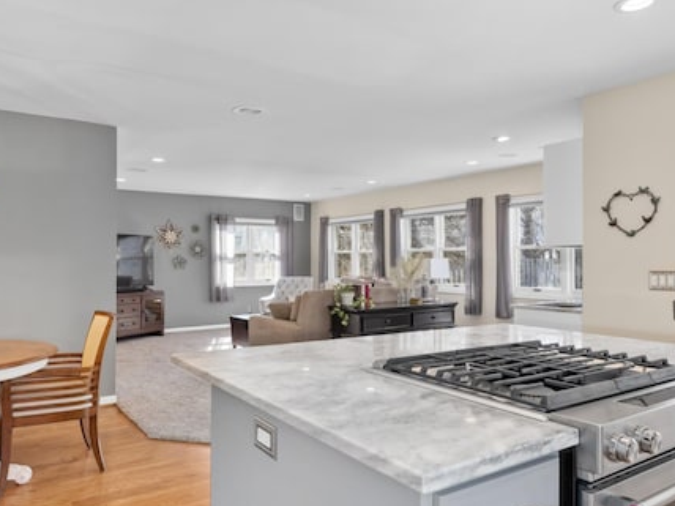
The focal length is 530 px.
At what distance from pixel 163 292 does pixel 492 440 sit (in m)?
8.50

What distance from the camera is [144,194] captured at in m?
8.94

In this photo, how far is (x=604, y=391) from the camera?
131 cm

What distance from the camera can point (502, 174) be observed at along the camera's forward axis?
23.2 feet

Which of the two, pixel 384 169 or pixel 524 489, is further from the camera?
pixel 384 169

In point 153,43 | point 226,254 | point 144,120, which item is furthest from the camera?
point 226,254

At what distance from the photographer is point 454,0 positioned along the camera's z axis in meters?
2.45

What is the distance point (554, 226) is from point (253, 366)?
3.32 meters

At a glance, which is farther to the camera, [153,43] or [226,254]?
[226,254]

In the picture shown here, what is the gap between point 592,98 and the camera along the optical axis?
3867 millimetres

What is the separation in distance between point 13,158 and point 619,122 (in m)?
4.46

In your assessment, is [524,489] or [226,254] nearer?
[524,489]

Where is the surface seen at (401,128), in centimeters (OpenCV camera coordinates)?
(56, -110, 479)

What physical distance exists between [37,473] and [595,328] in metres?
3.76

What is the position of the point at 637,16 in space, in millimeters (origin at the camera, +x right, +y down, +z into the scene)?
(1432, -1130, 2662)

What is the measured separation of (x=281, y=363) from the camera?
1745 millimetres

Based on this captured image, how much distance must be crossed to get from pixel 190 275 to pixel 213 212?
123cm

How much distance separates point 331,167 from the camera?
676cm

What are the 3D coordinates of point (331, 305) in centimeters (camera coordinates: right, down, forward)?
(-7, 56, 563)

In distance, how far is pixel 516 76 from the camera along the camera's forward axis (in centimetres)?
348

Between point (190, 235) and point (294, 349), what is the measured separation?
25.6ft

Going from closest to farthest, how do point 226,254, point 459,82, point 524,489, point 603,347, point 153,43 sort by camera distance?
point 524,489
point 603,347
point 153,43
point 459,82
point 226,254

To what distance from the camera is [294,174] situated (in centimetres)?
723
